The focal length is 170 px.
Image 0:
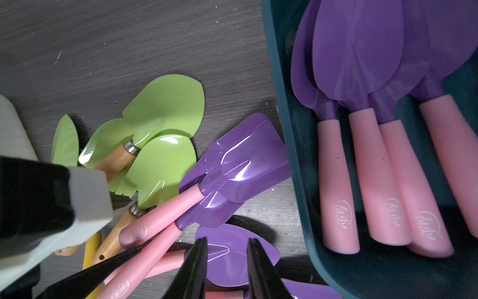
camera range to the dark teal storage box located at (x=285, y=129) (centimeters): 11.2
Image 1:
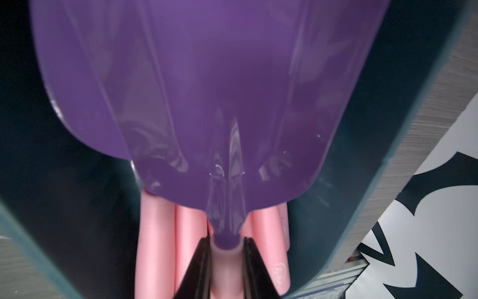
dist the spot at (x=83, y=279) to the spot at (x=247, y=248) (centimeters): 8.1
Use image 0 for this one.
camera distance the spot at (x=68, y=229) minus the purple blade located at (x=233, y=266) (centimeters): -11.9
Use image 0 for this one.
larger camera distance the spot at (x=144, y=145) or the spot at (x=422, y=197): spot at (x=144, y=145)
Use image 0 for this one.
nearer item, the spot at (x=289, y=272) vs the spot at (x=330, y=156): spot at (x=330, y=156)
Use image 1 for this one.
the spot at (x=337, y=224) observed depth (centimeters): 12.1
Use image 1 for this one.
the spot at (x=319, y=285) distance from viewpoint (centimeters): 35.6
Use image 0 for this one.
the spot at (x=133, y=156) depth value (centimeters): 20.0
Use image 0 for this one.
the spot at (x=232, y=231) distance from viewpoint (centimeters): 18.8
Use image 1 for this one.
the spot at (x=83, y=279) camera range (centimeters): 8.2
